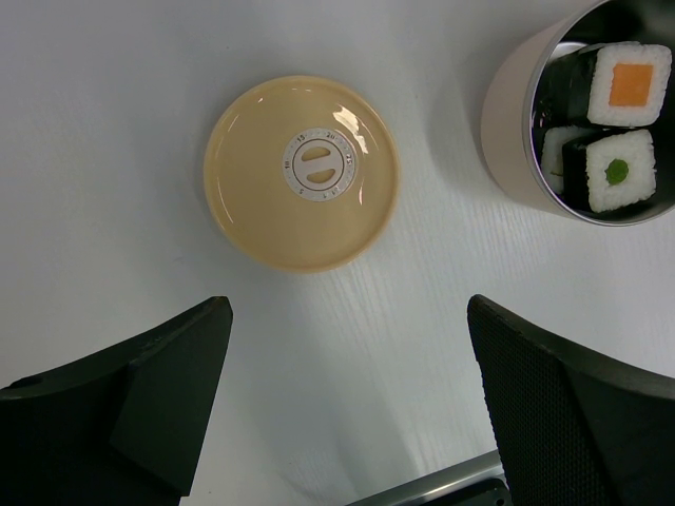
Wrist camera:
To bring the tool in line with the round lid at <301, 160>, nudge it left.
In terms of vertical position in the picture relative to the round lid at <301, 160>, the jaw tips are further down.
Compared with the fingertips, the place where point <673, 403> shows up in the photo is lower.
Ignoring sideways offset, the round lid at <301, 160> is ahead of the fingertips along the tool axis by 4.6in.
